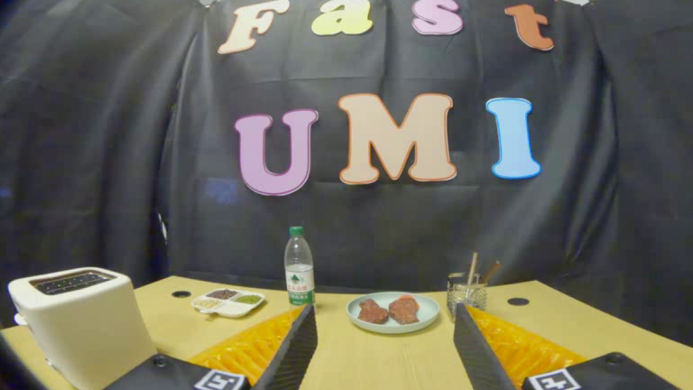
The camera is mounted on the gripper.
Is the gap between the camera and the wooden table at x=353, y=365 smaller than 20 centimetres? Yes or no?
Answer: no
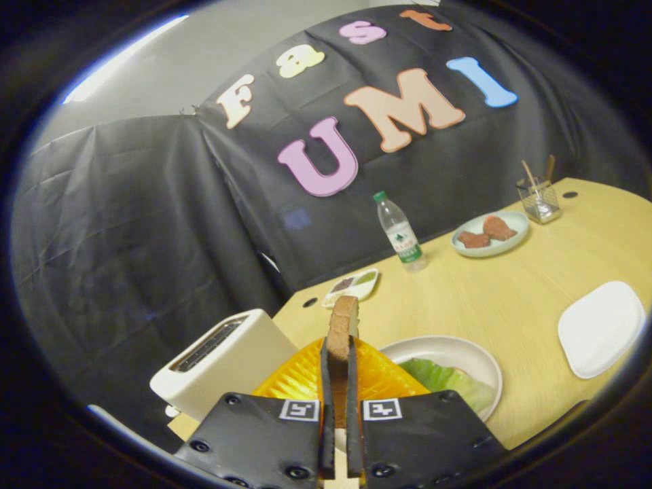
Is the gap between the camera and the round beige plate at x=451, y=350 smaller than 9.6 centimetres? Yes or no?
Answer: no
